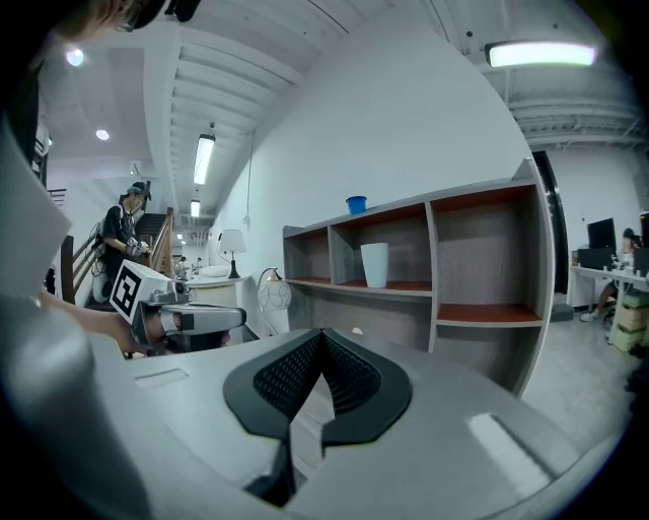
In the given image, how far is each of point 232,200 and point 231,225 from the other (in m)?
0.40

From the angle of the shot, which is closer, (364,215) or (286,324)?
(364,215)

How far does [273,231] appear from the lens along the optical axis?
110.7cm

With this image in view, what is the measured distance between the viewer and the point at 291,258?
0.75 m

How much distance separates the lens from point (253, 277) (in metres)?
1.43

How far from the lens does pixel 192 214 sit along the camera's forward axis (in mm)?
3116

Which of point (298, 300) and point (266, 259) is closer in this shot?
point (298, 300)

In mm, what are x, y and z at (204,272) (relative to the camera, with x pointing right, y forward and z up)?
(-1068, 1145, -139)

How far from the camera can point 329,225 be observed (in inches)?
20.27

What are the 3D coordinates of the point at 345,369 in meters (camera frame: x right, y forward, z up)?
(0.012, 0.080, -0.068)

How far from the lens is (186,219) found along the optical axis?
3043 millimetres

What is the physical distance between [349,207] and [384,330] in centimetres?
45.7

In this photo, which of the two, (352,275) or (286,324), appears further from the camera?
(286,324)

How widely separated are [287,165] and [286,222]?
1.393 ft

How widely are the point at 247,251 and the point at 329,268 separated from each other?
3.875 ft

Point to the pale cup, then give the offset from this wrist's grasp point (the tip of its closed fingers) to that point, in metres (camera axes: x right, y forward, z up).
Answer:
(374,265), offset (0.142, 0.300, 0.029)

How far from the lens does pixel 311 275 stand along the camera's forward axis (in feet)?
2.54

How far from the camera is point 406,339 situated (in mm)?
451

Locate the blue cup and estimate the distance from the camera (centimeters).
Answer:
[355,204], 48.4 centimeters
